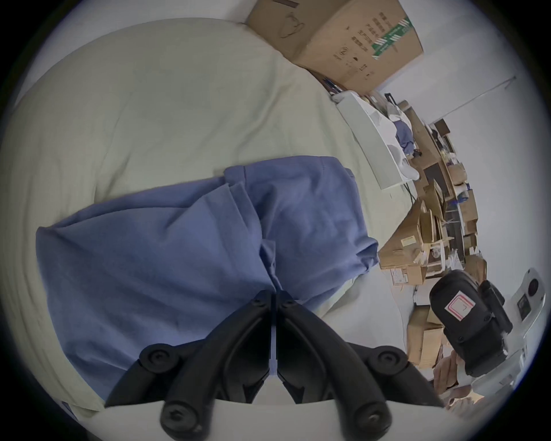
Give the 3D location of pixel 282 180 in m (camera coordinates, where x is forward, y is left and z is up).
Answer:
(0.159, -0.007, 0.040)

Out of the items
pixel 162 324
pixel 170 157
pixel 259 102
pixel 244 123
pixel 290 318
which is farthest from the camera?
pixel 259 102

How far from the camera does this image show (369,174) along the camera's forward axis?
33.4 cm

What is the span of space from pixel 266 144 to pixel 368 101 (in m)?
0.737

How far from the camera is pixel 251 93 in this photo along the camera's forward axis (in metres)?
0.223

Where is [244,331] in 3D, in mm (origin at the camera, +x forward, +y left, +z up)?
(62, 14, -50)

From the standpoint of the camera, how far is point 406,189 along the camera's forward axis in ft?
1.575

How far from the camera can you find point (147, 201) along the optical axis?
12.0 centimetres

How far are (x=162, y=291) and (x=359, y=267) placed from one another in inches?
8.06

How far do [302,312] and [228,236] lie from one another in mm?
71

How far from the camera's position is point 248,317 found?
0.234 feet

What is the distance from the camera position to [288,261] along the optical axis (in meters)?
0.146

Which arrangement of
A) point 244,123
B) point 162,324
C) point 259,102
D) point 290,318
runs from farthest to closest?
point 259,102 > point 244,123 > point 162,324 > point 290,318

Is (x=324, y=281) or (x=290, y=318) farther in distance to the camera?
(x=324, y=281)

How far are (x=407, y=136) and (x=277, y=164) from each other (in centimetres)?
87.5

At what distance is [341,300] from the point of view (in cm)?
19.9

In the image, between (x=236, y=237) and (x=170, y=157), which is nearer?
(x=236, y=237)

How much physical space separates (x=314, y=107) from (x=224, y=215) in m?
0.336

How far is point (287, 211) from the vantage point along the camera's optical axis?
0.508 ft

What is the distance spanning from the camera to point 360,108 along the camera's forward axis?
1.076ft

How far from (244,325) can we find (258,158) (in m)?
0.179

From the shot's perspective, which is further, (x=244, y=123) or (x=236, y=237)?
(x=244, y=123)

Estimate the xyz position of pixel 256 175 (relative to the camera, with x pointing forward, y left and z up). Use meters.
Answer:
(0.152, 0.019, 0.044)
